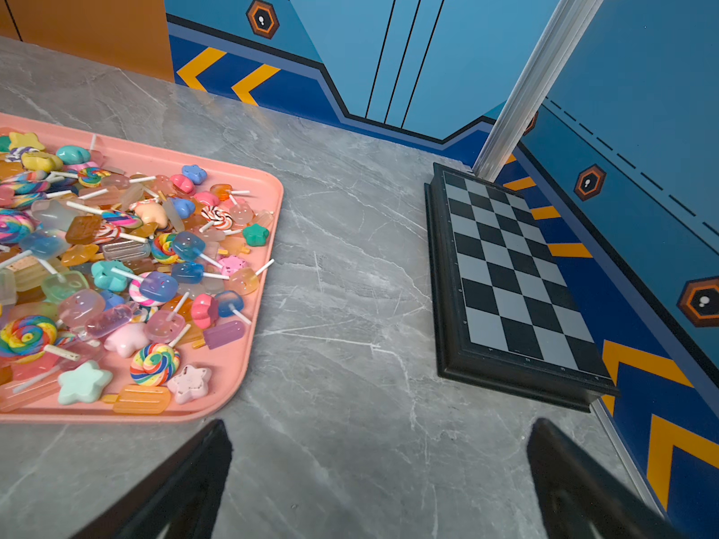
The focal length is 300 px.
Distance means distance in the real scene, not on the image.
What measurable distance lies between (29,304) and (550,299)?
428 mm

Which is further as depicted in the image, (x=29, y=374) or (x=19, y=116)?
(x=19, y=116)

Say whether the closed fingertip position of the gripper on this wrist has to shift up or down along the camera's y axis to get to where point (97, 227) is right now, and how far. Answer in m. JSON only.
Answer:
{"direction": "up", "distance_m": 0.078}

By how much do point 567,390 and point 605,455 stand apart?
0.189 ft

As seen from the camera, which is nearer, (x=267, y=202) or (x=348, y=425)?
(x=348, y=425)

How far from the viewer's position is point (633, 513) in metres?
0.057

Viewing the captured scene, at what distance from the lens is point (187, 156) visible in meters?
0.355

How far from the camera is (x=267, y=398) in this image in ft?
0.724

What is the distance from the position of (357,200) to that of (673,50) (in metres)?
0.398

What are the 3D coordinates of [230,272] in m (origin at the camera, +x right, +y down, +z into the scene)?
(-0.108, 0.002, 0.264)

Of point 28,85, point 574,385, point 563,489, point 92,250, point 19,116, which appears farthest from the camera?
point 28,85

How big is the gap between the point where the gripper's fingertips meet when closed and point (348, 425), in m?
0.138

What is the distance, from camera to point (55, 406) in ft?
0.615

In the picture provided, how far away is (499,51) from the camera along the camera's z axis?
49.1 centimetres

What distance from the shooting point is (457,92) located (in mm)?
536

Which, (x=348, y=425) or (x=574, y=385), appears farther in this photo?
(x=574, y=385)

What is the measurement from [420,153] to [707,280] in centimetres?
42.8

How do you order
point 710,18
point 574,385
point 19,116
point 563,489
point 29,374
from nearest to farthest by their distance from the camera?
point 563,489 → point 29,374 → point 574,385 → point 710,18 → point 19,116

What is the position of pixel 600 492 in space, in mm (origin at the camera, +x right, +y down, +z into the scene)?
(53, 45, 63)

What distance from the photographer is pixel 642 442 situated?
0.992 feet

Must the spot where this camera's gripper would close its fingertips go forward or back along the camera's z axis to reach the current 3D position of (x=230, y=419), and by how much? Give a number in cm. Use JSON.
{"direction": "forward", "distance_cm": 11.1}

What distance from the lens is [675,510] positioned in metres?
0.270

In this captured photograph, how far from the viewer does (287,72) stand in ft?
1.683

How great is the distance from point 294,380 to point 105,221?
0.182m

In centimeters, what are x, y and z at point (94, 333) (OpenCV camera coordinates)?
(-16.5, 3.7, 20.1)

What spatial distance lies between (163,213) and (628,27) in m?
0.586

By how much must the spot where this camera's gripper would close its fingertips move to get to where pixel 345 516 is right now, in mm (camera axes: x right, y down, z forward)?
(-15, 91, 91)
